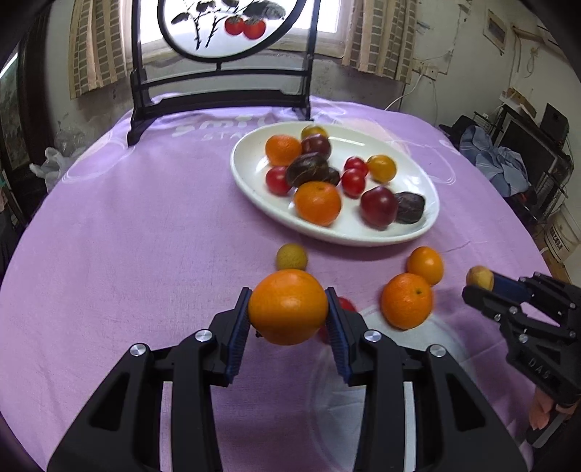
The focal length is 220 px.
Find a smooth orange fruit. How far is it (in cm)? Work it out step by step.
Location: (317, 200)
Endpoints: (295, 194), (340, 209)
Size in the image = sqrt((340 - 295)^2 + (209 - 194)^2) = 47 px
Actual size: about 4.2 cm
Depth = focal length * actual size / size in the image = 220 * 4.2 / 47 = 19.7 cm
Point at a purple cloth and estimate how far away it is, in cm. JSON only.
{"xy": [148, 241], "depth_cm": 18.3}
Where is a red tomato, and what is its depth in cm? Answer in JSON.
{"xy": [277, 184], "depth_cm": 21.9}
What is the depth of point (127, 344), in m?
0.121
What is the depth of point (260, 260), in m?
0.185
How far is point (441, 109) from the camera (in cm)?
91.8
